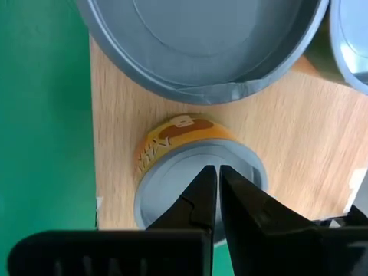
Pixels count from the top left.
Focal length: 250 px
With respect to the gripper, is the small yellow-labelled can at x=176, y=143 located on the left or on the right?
Left
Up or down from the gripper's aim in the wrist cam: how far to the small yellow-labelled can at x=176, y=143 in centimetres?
Up by 1.5cm
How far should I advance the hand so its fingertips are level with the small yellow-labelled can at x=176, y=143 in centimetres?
Around 0.7cm
